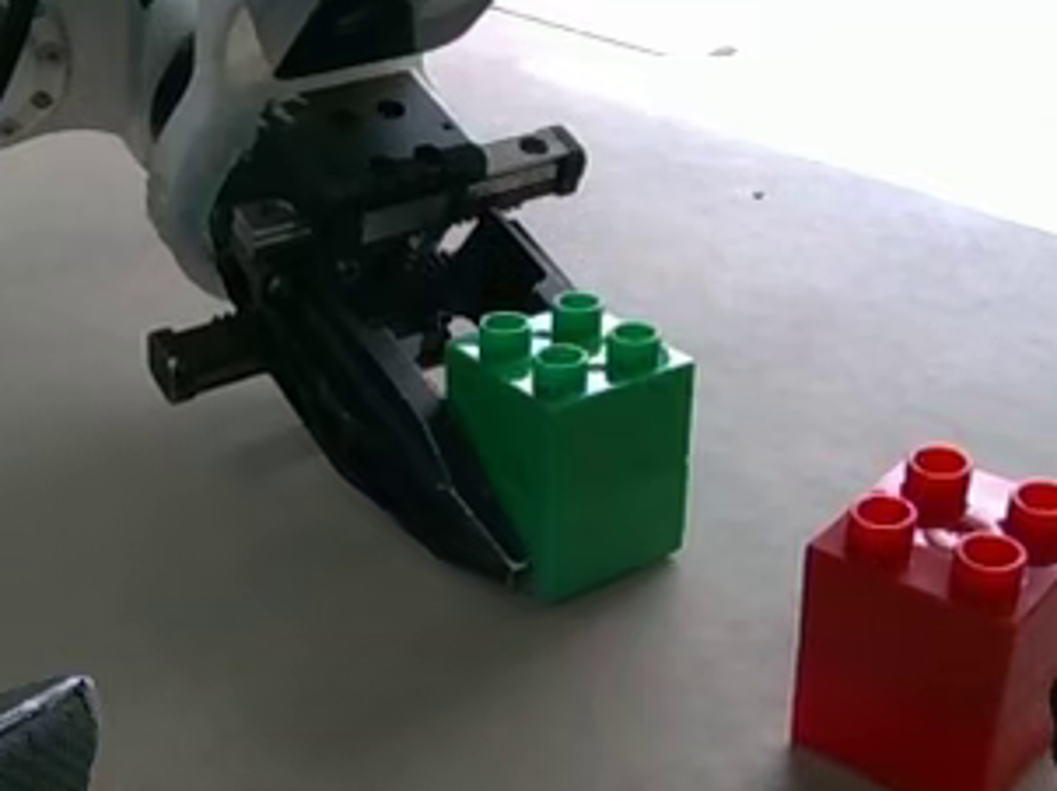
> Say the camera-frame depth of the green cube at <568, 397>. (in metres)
0.223
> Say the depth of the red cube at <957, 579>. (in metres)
0.179
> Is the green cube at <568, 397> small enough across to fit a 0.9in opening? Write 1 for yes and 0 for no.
0
